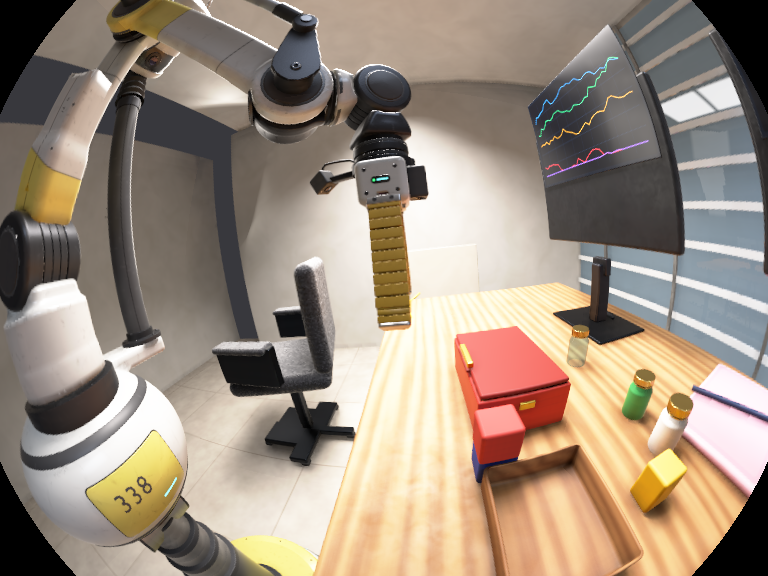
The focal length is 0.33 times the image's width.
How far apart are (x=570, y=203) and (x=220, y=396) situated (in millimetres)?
2743

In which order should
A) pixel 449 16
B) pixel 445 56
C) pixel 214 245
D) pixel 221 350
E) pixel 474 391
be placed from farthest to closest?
pixel 214 245 → pixel 445 56 → pixel 449 16 → pixel 221 350 → pixel 474 391

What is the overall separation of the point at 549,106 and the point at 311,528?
6.576 feet

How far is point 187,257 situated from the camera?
2428mm

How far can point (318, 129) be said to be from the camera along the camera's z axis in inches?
87.31

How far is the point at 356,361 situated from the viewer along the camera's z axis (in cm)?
234.2

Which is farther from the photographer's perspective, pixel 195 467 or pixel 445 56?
pixel 445 56

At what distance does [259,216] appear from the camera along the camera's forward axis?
2.475m

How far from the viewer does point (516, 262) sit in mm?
2298

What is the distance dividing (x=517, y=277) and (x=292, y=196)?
244.7 centimetres

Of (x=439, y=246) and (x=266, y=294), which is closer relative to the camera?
(x=439, y=246)

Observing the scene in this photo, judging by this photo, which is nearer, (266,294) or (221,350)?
(221,350)

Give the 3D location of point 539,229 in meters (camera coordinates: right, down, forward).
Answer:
(1.578, -0.594, 2.199)

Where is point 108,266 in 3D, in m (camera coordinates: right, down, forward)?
(-2.513, -0.196, 1.322)

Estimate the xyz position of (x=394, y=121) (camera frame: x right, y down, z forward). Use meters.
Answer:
(0.011, -0.179, 0.232)

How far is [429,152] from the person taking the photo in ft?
7.123

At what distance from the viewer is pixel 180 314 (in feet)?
7.390

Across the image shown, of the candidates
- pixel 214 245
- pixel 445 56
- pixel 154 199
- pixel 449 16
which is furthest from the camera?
pixel 214 245

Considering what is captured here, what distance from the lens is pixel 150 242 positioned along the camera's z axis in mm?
1854

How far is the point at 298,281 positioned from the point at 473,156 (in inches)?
82.27

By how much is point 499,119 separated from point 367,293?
228.1 centimetres

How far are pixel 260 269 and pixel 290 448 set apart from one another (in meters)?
1.970

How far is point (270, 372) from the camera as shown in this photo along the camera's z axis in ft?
3.034
